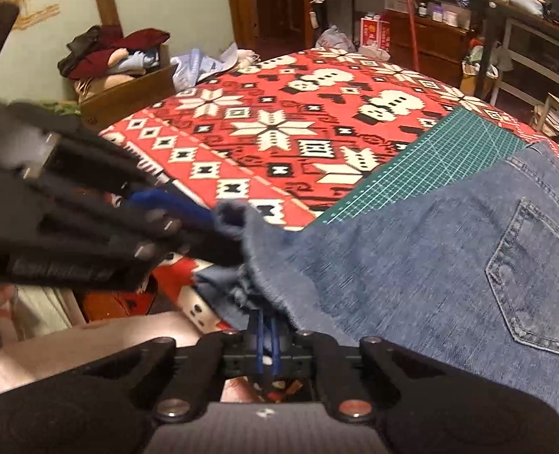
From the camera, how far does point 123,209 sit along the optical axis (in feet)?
0.355

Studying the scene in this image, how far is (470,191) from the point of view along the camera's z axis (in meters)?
0.234

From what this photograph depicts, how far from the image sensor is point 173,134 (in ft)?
1.177

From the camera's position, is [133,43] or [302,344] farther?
[133,43]

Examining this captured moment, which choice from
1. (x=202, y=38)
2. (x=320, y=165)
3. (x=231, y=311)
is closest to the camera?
(x=231, y=311)

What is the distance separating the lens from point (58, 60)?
37.64 inches

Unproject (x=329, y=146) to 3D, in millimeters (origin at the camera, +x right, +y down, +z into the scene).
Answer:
(54, -86, 322)

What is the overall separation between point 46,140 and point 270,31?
288.8 cm

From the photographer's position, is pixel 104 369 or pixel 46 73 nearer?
pixel 104 369

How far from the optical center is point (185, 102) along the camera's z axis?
0.425 meters

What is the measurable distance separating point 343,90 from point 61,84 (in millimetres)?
1288

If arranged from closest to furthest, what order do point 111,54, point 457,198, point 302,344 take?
1. point 302,344
2. point 457,198
3. point 111,54

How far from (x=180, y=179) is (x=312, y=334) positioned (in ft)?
0.779

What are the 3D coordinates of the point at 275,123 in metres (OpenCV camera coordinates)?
(-0.005, -0.125, 0.360)

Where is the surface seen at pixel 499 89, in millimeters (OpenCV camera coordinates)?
(1323, -834, 1373)

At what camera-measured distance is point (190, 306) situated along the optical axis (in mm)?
210

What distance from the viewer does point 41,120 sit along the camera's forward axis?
0.119 meters

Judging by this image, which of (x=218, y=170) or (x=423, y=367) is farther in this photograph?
(x=218, y=170)

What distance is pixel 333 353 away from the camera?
0.084 m

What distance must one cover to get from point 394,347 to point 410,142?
30.7cm

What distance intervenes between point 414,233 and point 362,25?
2.060 m

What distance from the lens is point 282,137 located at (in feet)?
1.107

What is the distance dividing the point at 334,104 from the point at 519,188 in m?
0.261
